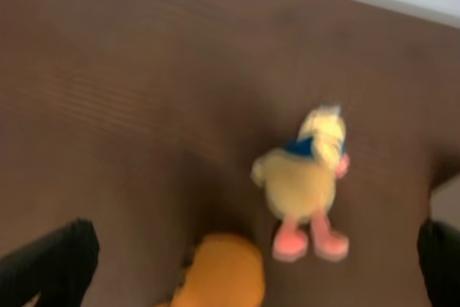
### In this image, how far are the gripper's fingertips from the fuzzy cloth duck located at (x=297, y=170)?
Close to 212 mm.

